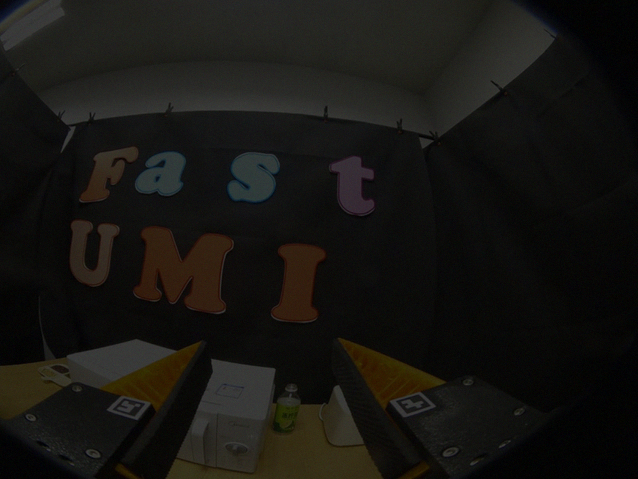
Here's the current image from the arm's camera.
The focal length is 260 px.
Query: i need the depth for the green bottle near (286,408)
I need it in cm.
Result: About 54.9 cm.
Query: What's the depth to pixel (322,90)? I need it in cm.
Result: Close to 171.7 cm.
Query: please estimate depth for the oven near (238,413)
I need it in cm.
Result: Somewhere near 31.2 cm.
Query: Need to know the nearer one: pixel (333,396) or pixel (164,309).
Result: Pixel (333,396) is the nearer one.
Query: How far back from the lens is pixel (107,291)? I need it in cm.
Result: 70.8 cm.
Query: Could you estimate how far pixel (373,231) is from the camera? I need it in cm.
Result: Estimated at 93.6 cm.
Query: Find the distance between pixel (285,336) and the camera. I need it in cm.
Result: Pixel (285,336) sits about 80.0 cm away.
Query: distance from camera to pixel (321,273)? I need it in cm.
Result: 86.8 cm, roughly.
